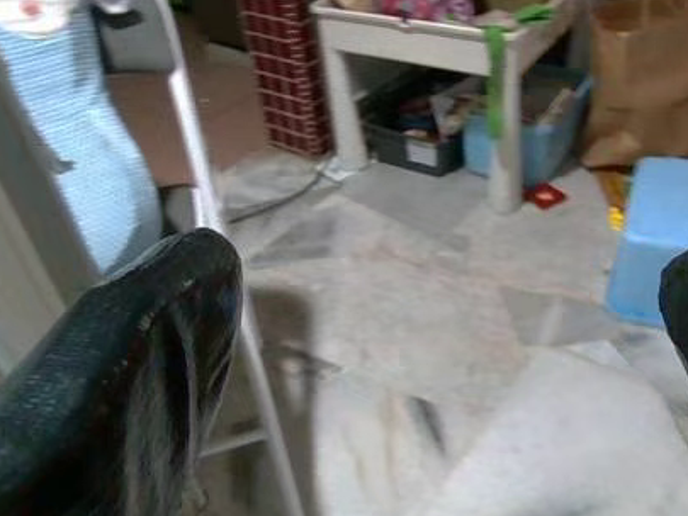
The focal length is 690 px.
Say how far the point at column 65, row 253 is from the blue box at column 678, row 231. Use cm. Round it. Number only. 91
Is the blue box at column 678, row 231 further away from the camera than the point at column 500, row 56? True or false? false
What is the distance between the point at column 491, row 465 and the point at column 488, row 496, measured point to point? Use cm. Round it. Number only. 5
Who is nearer to the camera, the point at column 488, row 496 or the point at column 65, row 253? point at column 65, row 253
Check which of the point at column 442, row 306 and the point at column 491, row 465 is farther from the camera. point at column 442, row 306
